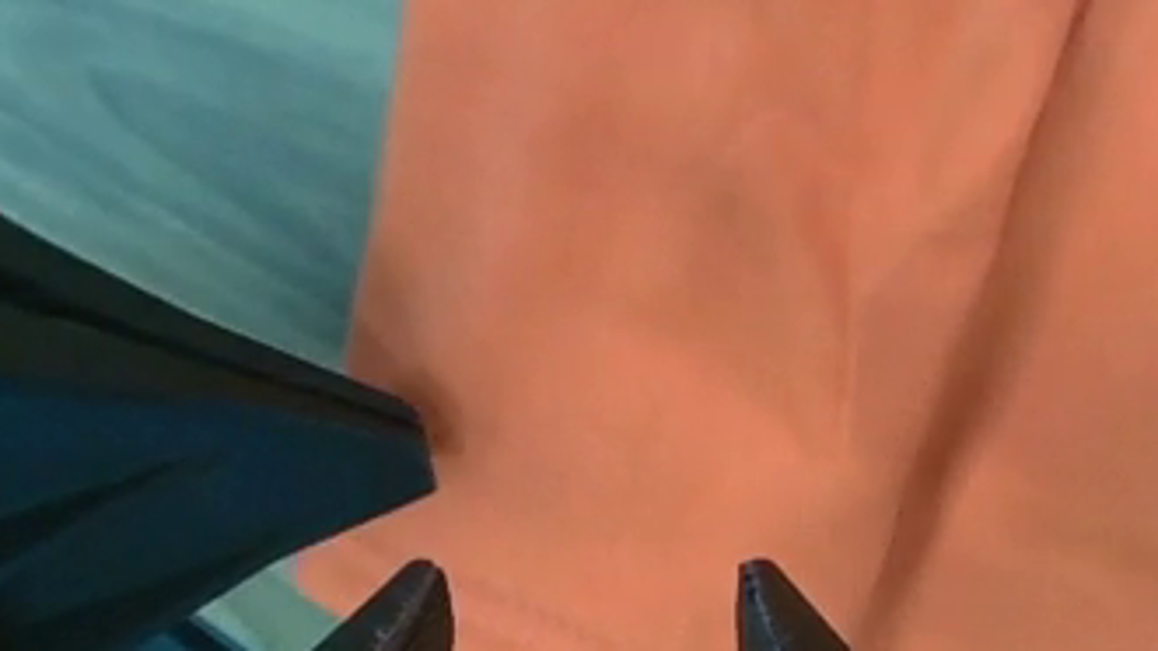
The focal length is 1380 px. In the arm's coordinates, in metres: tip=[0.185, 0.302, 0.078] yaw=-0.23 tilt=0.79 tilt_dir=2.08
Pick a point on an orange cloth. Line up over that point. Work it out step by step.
Orange cloth: pixel (1072, 110)
Spot straight below the gripper: (840, 436)
Offset right in the picture: about 0.028 m
Offset up in the picture: about 0.048 m
Picture right, in the arm's axes = (cos(yaw), sin(yaw)) = (cos(-0.23), sin(-0.23)) = (0.974, -0.228)
Picture up, in the arm's axes = (-sin(yaw), cos(yaw)) = (0.228, 0.974)
Move = offset right * picture right + offset up * picture up = 0.028 * (0.974, -0.228) + 0.048 * (0.228, 0.974) = (0.038, 0.040) m
Target = tip + move = (0.185, 0.302) + (0.038, 0.040) = (0.223, 0.342) m
Length of the move = sqrt(0.038^2 + 0.040^2) = 0.055 m
Lined up to begin with (within 0.02 m)? 0.055 >= 0.02, so no
